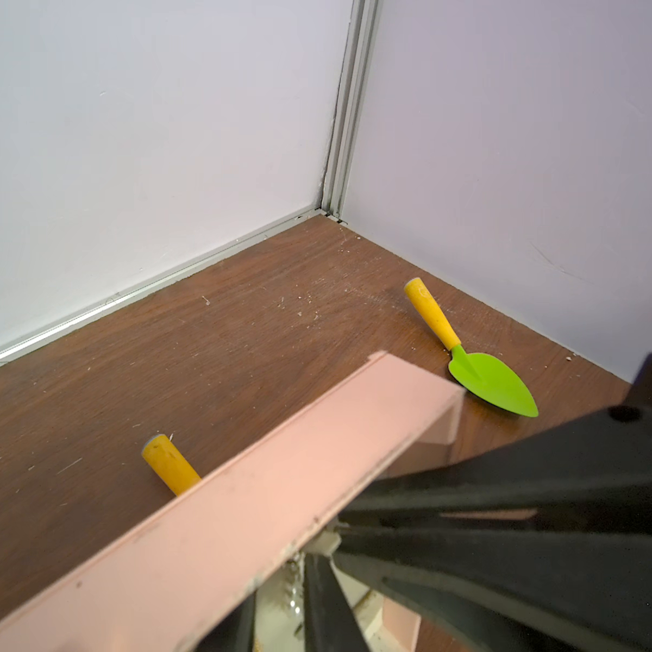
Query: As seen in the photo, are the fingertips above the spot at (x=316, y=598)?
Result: Yes.
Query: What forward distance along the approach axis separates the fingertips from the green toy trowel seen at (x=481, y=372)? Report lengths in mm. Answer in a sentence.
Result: To be level with the green toy trowel seen at (x=481, y=372), the gripper must still advance 304 millimetres.
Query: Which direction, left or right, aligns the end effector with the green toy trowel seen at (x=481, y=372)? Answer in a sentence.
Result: In this image, the green toy trowel seen at (x=481, y=372) sits on the gripper's right.
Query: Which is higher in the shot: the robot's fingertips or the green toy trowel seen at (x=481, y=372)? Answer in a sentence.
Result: In the shot, the green toy trowel seen at (x=481, y=372) appears higher than the robot's fingertips.
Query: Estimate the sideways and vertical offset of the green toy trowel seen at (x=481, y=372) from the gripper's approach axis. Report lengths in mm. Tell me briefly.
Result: Go 241 millimetres to the right and 125 millimetres down.
